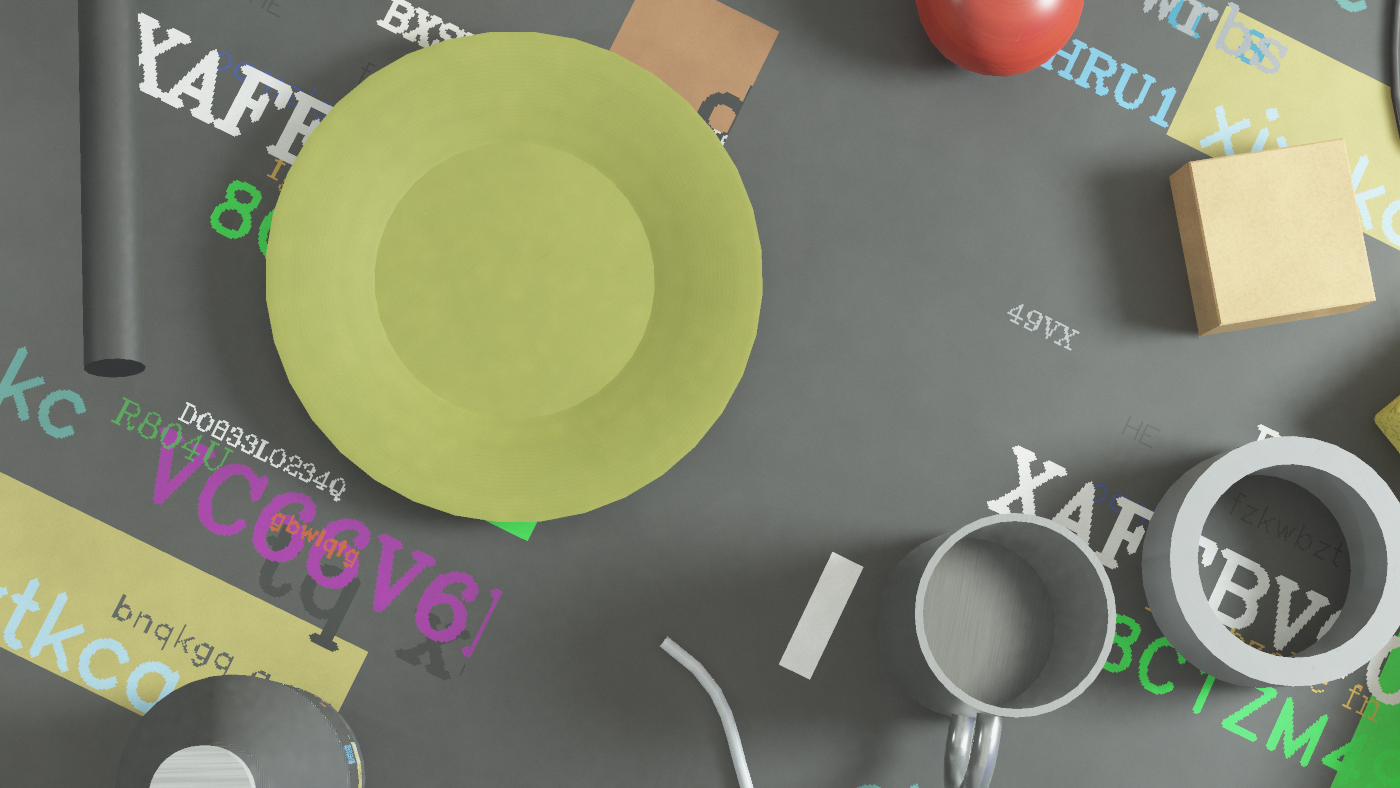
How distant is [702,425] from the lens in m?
1.158

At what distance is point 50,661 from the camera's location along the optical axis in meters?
1.144

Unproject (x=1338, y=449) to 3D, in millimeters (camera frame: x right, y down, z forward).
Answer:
(252, 22, 1147)

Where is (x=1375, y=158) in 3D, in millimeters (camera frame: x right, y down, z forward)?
(281, -98, 1212)

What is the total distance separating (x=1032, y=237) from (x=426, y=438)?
0.859ft

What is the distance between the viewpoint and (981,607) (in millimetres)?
1172

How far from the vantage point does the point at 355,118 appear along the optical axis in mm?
1163

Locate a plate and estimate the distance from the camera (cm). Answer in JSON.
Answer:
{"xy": [514, 276], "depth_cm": 117.2}

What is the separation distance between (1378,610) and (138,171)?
0.506 m

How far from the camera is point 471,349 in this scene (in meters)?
1.168

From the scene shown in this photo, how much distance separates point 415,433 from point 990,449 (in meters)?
0.233

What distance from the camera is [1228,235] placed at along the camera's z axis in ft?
3.832

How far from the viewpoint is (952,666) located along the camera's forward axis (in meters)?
1.169

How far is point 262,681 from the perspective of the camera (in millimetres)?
964

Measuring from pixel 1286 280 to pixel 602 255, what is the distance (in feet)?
0.903
